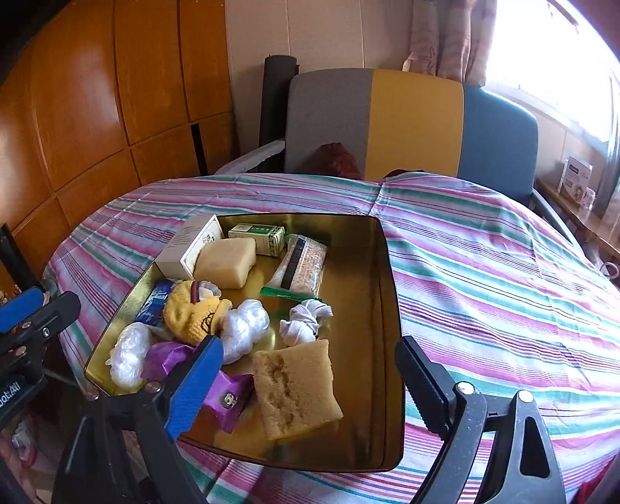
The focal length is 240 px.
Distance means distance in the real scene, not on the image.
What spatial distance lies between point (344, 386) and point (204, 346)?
13.6 centimetres

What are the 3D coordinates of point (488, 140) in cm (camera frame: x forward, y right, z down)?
(61.2, 68.9, -49.9)

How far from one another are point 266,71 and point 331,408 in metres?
1.338

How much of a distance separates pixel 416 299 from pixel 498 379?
5.37 inches

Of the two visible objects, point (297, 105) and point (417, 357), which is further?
point (297, 105)

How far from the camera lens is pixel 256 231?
30.3 cm

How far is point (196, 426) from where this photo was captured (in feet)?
0.519

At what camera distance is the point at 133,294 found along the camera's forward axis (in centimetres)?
21.5

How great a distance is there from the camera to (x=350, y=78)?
731 mm

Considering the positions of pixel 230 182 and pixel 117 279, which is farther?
pixel 230 182

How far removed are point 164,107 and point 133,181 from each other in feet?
1.255

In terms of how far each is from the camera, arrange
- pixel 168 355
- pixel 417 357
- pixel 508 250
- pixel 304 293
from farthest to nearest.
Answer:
pixel 508 250 > pixel 304 293 > pixel 168 355 > pixel 417 357

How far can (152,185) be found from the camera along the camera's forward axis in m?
0.666

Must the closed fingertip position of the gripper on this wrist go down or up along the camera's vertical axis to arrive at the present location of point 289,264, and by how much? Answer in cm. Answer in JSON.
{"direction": "up", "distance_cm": 4.3}

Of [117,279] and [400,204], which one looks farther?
[400,204]

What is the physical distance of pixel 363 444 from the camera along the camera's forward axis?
5.76 inches

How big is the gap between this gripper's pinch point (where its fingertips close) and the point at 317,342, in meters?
0.046

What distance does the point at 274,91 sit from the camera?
91.2cm

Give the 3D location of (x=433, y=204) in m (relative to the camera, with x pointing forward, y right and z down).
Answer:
(0.407, 0.244, -0.131)

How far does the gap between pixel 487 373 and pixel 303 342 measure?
0.195 metres

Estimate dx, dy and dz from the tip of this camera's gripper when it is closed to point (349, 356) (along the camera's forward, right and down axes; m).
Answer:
(0.081, 0.037, 0.043)

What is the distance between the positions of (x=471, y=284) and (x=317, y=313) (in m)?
0.223

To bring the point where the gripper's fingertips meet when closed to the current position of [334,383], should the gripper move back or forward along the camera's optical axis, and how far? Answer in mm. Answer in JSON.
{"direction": "forward", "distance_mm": 62}

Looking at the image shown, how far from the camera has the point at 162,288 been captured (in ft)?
0.810

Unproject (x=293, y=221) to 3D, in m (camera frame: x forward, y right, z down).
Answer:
(0.307, -0.020, -0.065)

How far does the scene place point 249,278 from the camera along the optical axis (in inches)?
11.17

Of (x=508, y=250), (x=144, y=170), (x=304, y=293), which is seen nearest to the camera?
(x=304, y=293)
